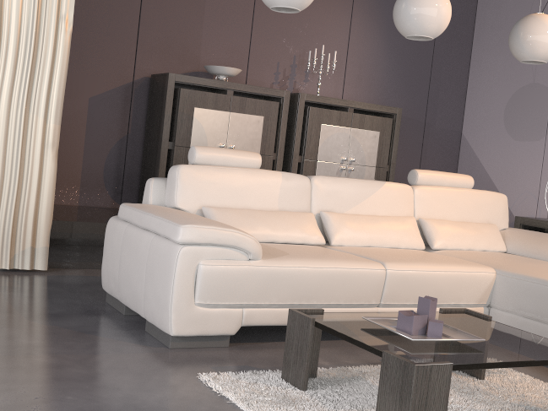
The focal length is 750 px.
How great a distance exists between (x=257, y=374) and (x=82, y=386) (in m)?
0.68

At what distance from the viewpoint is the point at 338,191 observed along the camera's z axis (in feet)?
13.9

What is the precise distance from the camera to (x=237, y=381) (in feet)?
9.10

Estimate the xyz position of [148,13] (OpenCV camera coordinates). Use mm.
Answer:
(-985, -1509, 5760)

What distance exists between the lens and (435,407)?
2315 mm

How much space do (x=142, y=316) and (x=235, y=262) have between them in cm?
53

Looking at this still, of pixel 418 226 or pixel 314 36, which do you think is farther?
pixel 314 36

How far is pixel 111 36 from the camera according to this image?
18.5ft

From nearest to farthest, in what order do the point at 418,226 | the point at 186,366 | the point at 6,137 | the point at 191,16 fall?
the point at 186,366 < the point at 6,137 < the point at 418,226 < the point at 191,16

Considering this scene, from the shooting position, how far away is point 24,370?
103 inches

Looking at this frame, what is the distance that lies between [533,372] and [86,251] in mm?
2682

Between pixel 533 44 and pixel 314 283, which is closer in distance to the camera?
pixel 314 283

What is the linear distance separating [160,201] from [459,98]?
178 inches

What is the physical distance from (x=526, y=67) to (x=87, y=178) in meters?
4.07

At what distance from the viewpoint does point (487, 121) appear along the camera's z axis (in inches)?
287

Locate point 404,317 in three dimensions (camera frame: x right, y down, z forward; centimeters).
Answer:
(46, 40, 271)

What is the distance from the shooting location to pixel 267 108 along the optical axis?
5.94m

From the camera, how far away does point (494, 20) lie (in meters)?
7.29

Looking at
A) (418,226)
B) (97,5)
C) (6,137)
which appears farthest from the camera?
(97,5)

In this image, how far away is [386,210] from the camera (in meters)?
4.41

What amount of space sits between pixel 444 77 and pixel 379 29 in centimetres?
91

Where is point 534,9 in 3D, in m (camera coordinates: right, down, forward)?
(2.34, -1.77, 6.90)

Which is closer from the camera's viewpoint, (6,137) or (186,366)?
(186,366)
